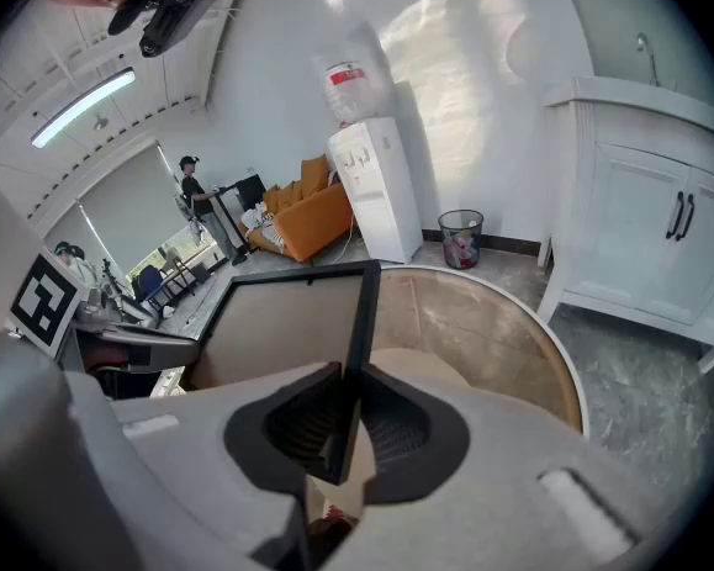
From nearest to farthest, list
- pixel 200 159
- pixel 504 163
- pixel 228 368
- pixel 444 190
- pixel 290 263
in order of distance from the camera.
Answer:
1. pixel 228 368
2. pixel 504 163
3. pixel 444 190
4. pixel 290 263
5. pixel 200 159

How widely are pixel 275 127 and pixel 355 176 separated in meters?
1.361

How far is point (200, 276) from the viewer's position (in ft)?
8.454

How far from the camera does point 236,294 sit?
0.600 feet

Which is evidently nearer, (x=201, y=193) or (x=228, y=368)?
(x=228, y=368)

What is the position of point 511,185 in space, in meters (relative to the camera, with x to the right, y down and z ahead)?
(0.765, -0.473, 0.689)

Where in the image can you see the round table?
(491, 331)

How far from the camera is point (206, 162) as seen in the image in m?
2.111

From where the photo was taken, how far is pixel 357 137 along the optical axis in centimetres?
75.3

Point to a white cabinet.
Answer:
(646, 221)

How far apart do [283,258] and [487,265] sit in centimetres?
192.4

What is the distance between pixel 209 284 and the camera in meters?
2.400

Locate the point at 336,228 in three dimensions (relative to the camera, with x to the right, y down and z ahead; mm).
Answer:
(-174, -475, 1503)

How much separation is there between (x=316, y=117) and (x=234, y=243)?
2.452 metres

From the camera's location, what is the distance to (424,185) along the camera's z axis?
1007 mm

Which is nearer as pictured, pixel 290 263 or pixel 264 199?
pixel 290 263

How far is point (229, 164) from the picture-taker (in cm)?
235.9

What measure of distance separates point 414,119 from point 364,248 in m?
0.986

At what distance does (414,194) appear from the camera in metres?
1.087
